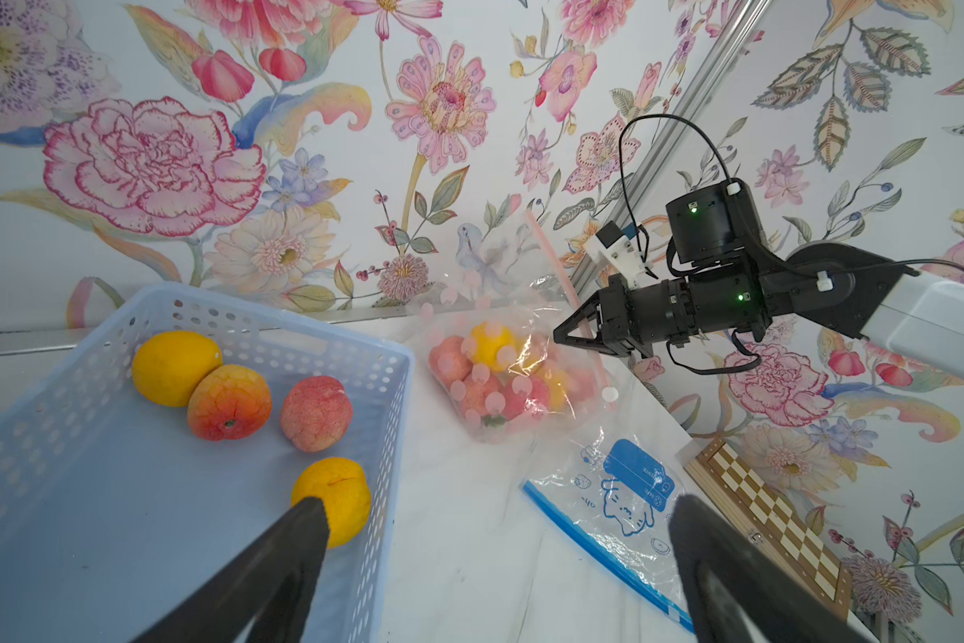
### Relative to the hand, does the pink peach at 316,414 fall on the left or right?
Left, that's it.

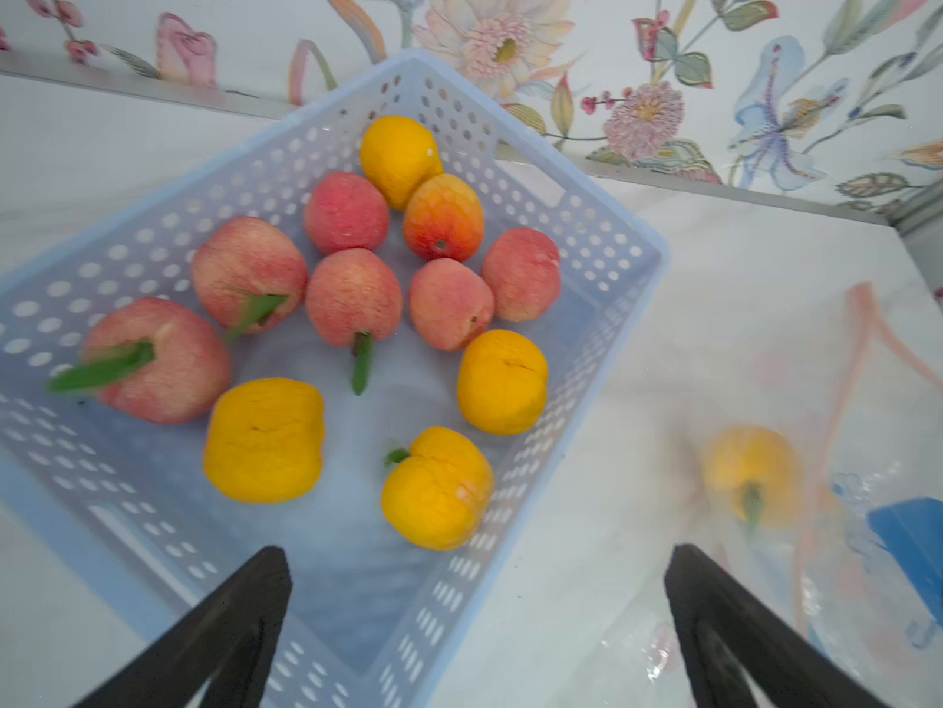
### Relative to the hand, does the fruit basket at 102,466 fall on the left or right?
Left, that's it.

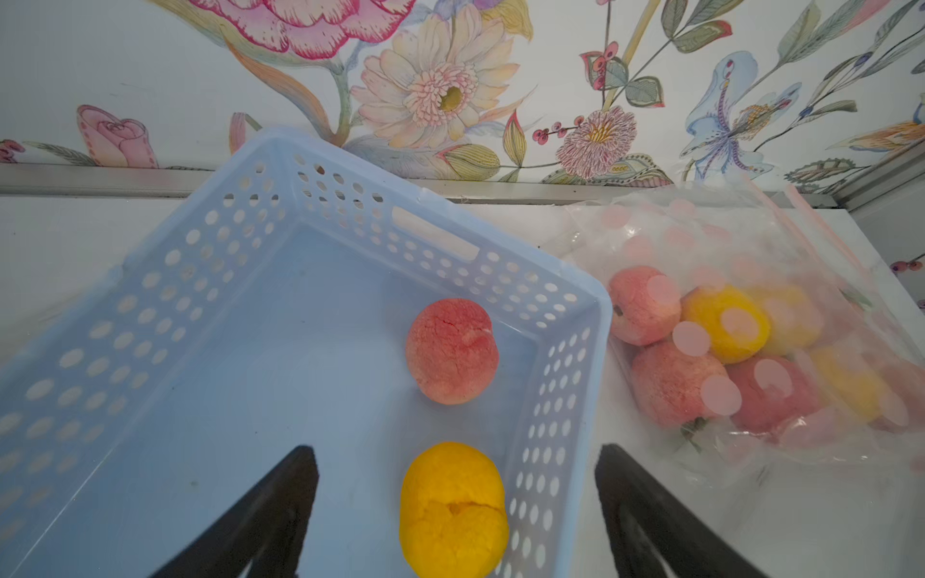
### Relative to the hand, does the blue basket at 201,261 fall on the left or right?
Left, that's it.

